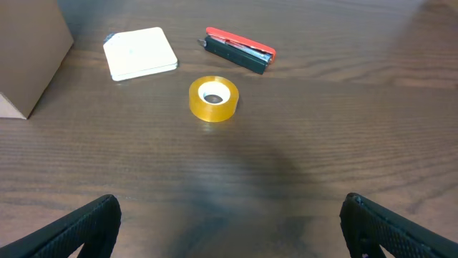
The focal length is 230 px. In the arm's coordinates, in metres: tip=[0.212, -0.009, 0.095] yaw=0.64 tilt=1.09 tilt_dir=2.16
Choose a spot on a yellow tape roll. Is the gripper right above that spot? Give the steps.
Yellow tape roll: at (213, 92)
Spot straight below the gripper: (213, 257)
Error right in the image ≈ -0.007 m
Error up in the image ≈ 0.166 m
Image right, in the arm's axes = (cos(yaw), sin(yaw)) = (cos(0.64), sin(0.64)) = (0.802, 0.597)
Image up, in the arm's axes = (-sin(yaw), cos(yaw)) = (-0.597, 0.802)
Move = error right * image right + error up * image up = -0.007 * (0.802, 0.597) + 0.166 * (-0.597, 0.802) = (-0.105, 0.129) m
Target = tip + move = (0.212, -0.009) + (-0.105, 0.129) = (0.107, 0.120) m
Distance to move = sqrt((-0.105)^2 + 0.129^2) = 0.166 m
Lined up (within 0.02 m)? 0.166 >= 0.02, so no
